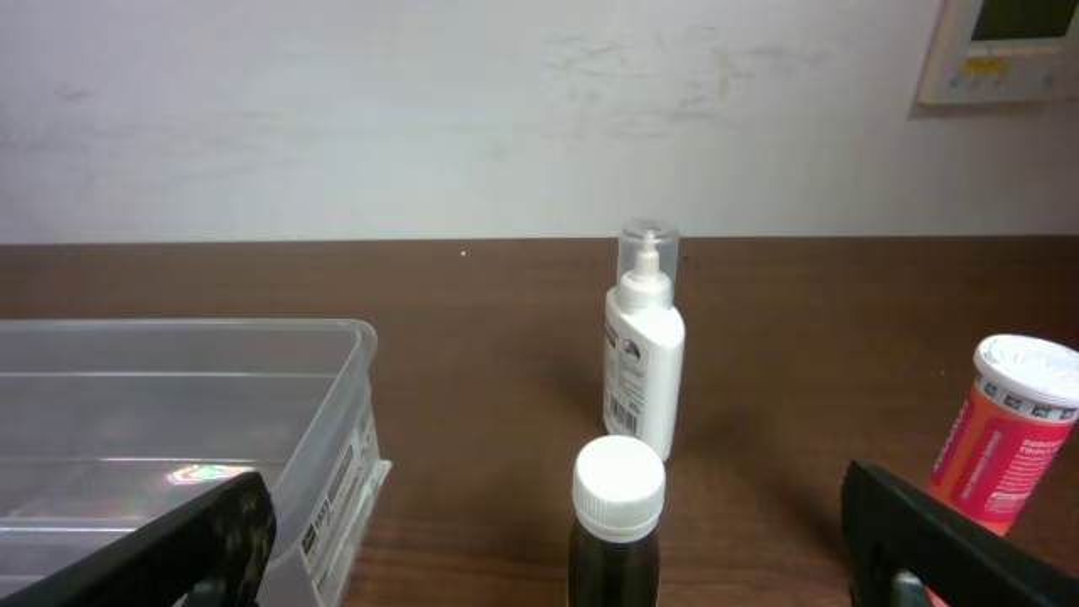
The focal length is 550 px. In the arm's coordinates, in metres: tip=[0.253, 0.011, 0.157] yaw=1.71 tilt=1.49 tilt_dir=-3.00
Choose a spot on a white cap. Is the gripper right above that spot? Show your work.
White cap: at (619, 478)
Where the gripper would land: below the image
Gap right in the image ~ 0.025 m
Gap up in the image ~ 0.061 m
Image right, in the arm's axes = (cos(yaw), sin(yaw)) = (cos(1.71), sin(1.71)) = (-0.139, 0.990)
Image up, in the arm's axes = (-sin(yaw), cos(yaw)) = (-0.990, -0.139)
Move = gap right * image right + gap up * image up = 0.025 * (-0.139, 0.990) + 0.061 * (-0.990, -0.139) = (-0.064, 0.016) m
Goal = tip + move = (0.253, 0.011) + (-0.064, 0.016) = (0.189, 0.027) m
Distance to move = sqrt((-0.064)**2 + 0.016**2) = 0.066 m
Lined up (within 0.02 m)? 0.066 >= 0.02, so no
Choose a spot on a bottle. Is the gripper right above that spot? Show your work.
Bottle: at (646, 327)
Where the gripper would land: below the image
Gap right in the image ~ 0.053 m
Gap up in the image ~ 0.174 m
Image right, in the arm's axes = (cos(yaw), sin(yaw)) = (cos(1.71), sin(1.71)) = (-0.139, 0.990)
Image up, in the arm's axes = (-sin(yaw), cos(yaw)) = (-0.990, -0.139)
Move = gap right * image right + gap up * image up = 0.053 * (-0.139, 0.990) + 0.174 * (-0.990, -0.139) = (-0.180, 0.028) m
Goal = tip + move = (0.253, 0.011) + (-0.180, 0.028) = (0.073, 0.039) m
Distance to move = sqrt((-0.180)**2 + 0.028**2) = 0.182 m
Lined up (within 0.02 m)? 0.182 >= 0.02, so no
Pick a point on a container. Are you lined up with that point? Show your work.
Container: at (155, 405)
Where the gripper would land: below the image
Gap right in the image ~ -0.231 m
Gap up in the image ~ 0.183 m
Image right, in the arm's axes = (cos(yaw), sin(yaw)) = (cos(1.71), sin(1.71)) = (-0.139, 0.990)
Image up, in the arm's axes = (-sin(yaw), cos(yaw)) = (-0.990, -0.139)
Move = gap right * image right + gap up * image up = -0.231 * (-0.139, 0.990) + 0.183 * (-0.990, -0.139) = (-0.149, -0.254) m
Goal = tip + move = (0.253, 0.011) + (-0.149, -0.254) = (0.104, -0.243) m
Distance to move = sqrt((-0.149)**2 + (-0.254)**2) = 0.294 m
Lined up (within 0.02 m)? 0.294 >= 0.02, so no
